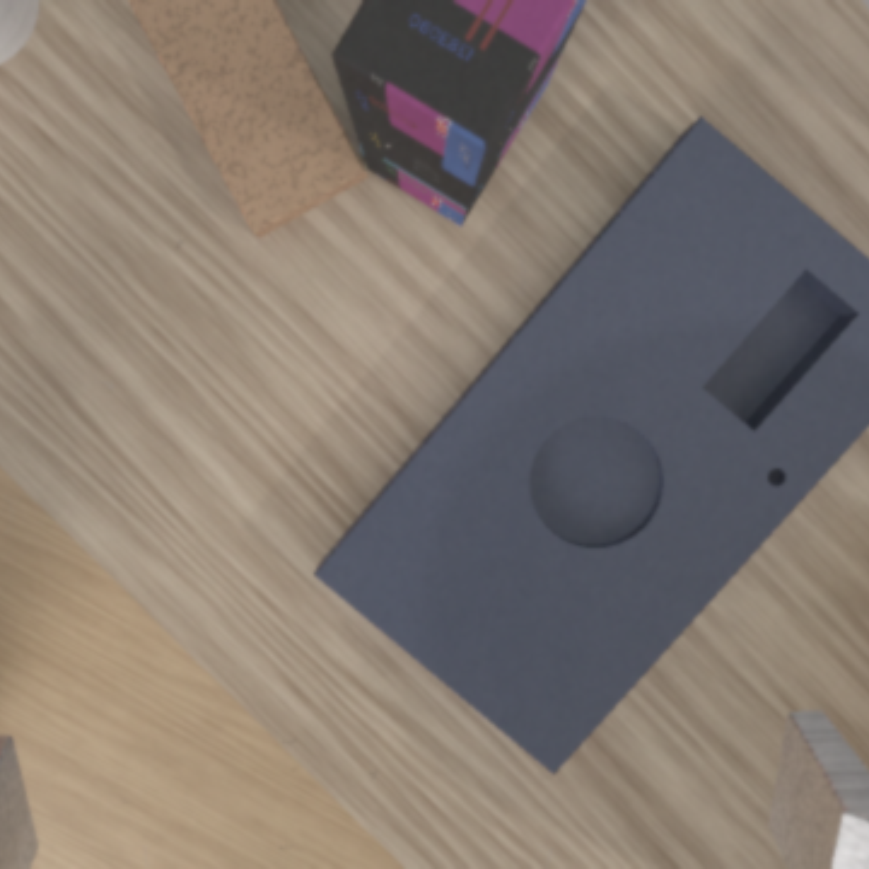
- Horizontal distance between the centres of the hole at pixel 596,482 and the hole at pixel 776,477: 4 centimeters
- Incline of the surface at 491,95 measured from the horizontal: 0 deg
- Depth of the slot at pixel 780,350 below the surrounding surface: 1 centimeter
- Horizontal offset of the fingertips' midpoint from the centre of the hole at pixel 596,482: 6 centimeters
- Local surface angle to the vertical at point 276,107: 90 deg
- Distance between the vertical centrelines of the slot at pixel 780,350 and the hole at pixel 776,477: 3 centimeters
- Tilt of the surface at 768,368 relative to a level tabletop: 1 deg
